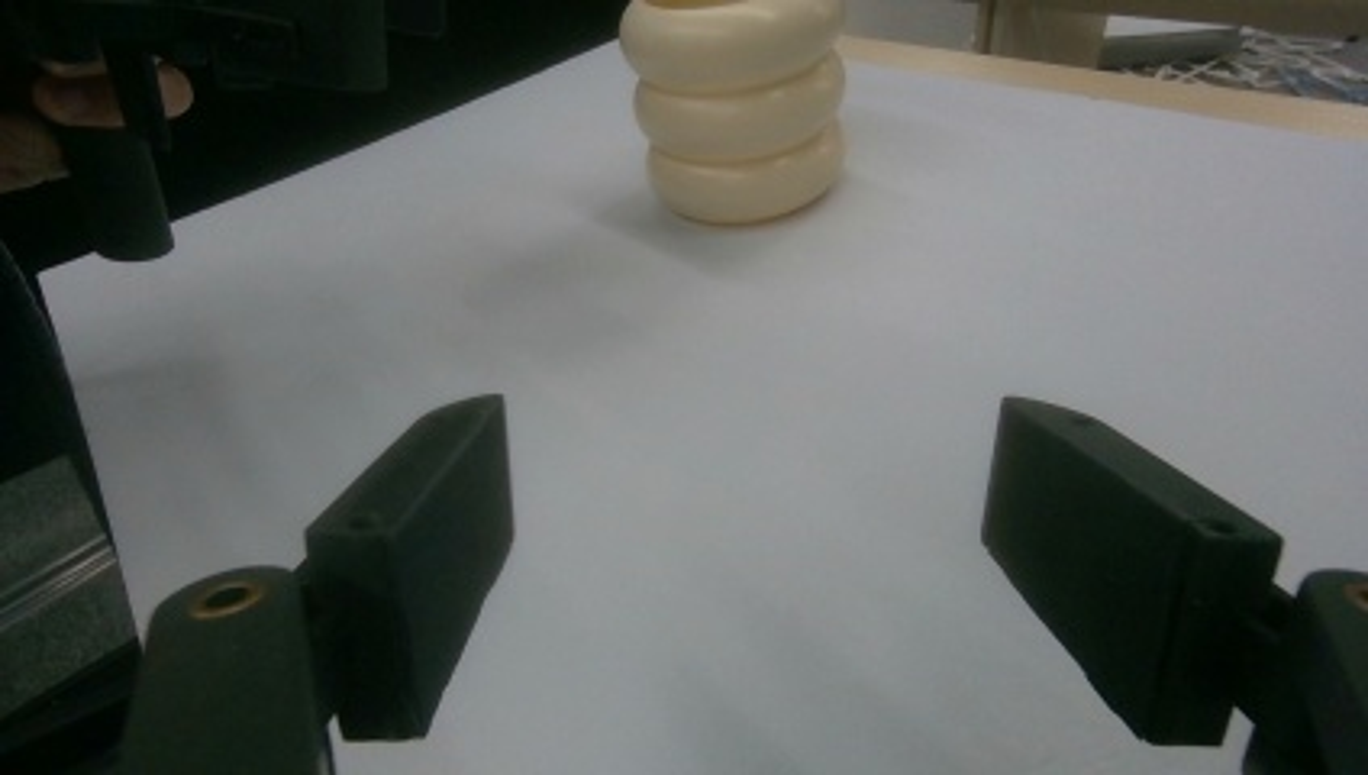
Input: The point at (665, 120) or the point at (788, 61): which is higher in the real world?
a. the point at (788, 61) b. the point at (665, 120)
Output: a
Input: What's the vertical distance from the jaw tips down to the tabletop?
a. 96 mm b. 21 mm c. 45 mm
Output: a
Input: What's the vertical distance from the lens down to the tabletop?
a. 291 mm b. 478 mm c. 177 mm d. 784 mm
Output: c
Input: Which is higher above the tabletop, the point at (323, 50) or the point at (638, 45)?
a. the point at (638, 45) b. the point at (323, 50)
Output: b
